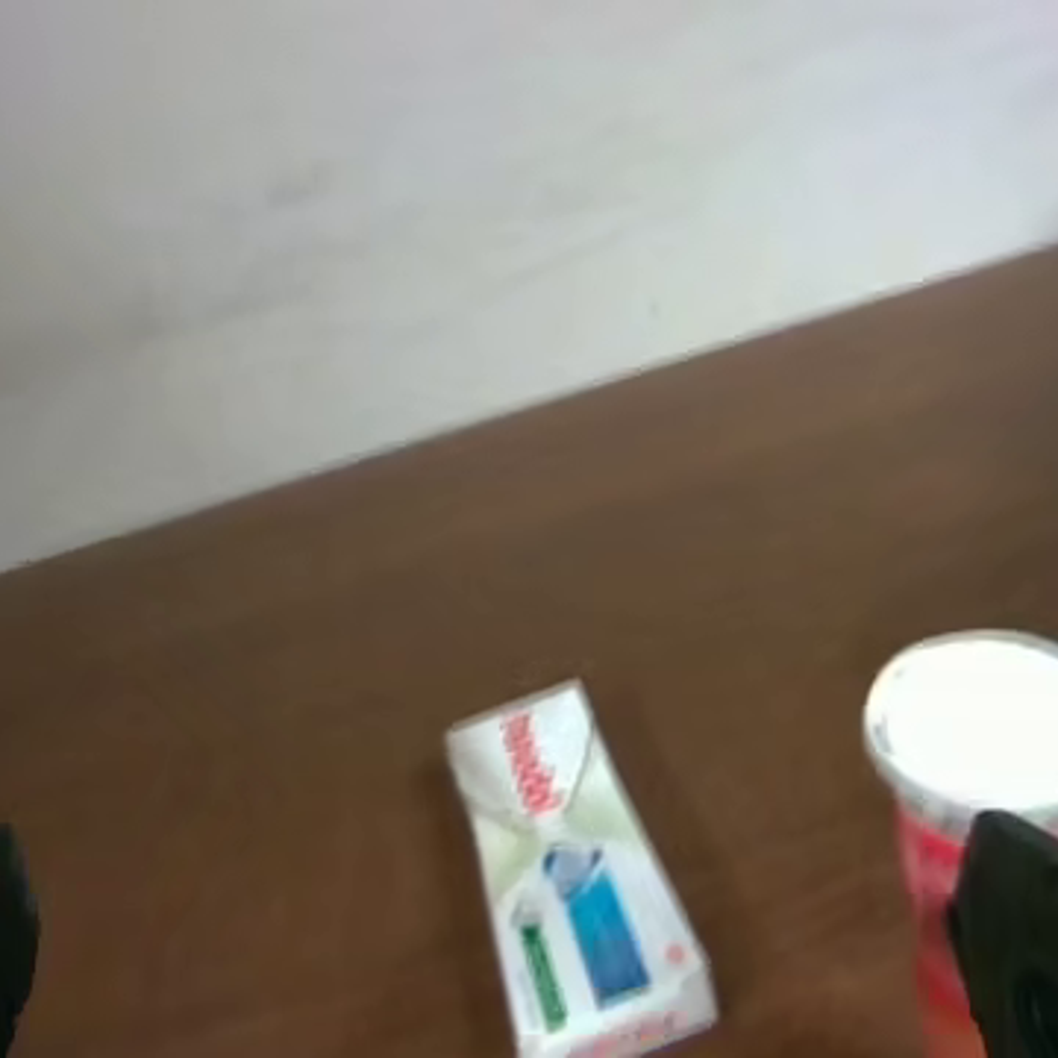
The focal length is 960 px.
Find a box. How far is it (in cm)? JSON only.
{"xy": [595, 938], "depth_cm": 25.2}
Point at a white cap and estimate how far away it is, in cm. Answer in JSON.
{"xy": [991, 706], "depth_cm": 14.6}
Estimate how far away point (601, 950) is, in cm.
24.9
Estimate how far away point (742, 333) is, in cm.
62.4
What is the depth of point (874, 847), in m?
0.284
